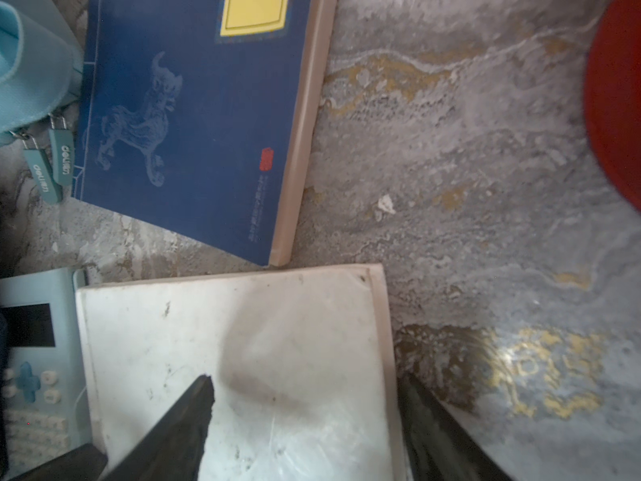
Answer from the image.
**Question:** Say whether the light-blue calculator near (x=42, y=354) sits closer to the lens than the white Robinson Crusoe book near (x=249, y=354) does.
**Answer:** No.

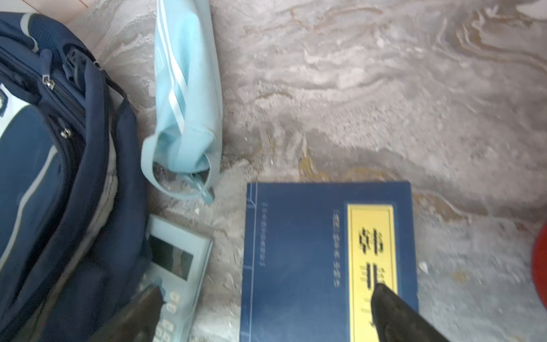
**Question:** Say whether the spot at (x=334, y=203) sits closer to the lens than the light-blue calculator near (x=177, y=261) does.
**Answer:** Yes.

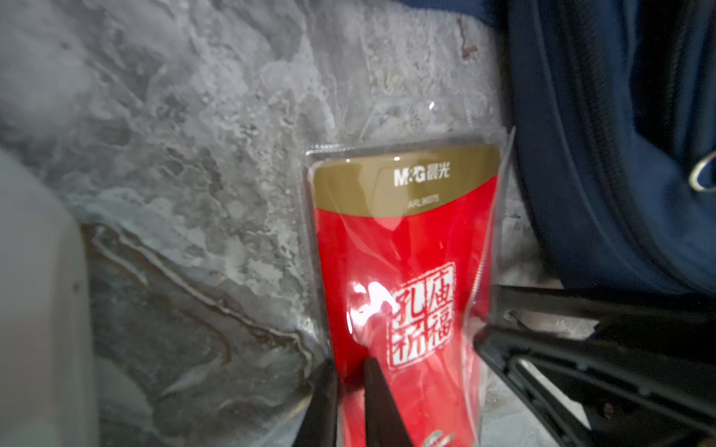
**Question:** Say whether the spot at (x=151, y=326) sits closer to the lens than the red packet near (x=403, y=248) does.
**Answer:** Yes.

